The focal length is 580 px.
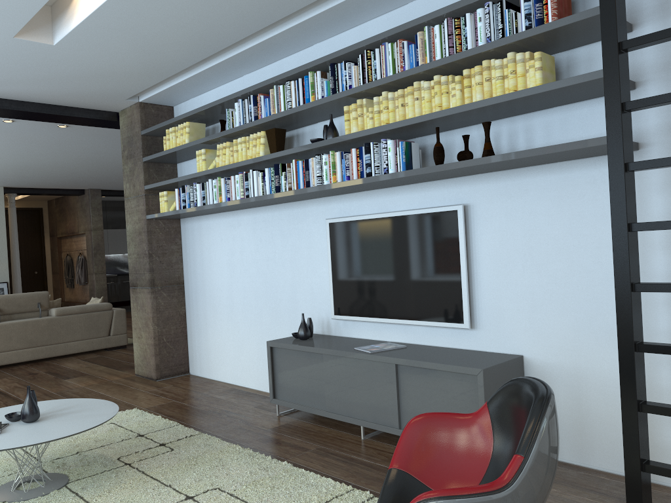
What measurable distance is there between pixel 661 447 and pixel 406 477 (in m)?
1.62

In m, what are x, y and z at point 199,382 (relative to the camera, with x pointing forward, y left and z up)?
(6.04, 1.41, -1.37)

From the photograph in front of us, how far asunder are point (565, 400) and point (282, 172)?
2.63m

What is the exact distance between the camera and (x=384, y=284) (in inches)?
168

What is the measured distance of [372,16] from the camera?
4239 millimetres

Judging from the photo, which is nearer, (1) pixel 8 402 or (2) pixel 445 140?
(2) pixel 445 140

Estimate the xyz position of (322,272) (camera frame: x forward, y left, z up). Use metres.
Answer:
(4.83, 0.11, -0.18)

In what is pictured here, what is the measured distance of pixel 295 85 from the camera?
14.6ft

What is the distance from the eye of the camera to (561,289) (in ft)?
11.0

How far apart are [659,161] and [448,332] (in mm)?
1833

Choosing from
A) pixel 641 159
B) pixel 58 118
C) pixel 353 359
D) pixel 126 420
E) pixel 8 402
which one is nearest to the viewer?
pixel 641 159

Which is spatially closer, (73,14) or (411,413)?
(411,413)

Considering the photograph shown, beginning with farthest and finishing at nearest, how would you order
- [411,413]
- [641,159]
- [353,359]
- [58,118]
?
[58,118]
[353,359]
[411,413]
[641,159]

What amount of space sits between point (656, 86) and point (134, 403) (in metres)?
4.78

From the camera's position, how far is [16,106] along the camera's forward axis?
587cm

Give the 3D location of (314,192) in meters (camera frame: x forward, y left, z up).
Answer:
(4.33, 0.16, 0.44)

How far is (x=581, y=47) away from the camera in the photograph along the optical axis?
10.5ft

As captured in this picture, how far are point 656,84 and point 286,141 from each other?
9.74 ft

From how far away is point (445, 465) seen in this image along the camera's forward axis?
225cm

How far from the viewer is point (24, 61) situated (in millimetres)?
4758

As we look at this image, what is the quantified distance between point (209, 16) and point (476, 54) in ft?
6.39

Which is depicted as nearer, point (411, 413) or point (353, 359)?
point (411, 413)

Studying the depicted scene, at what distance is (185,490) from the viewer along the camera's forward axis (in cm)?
325
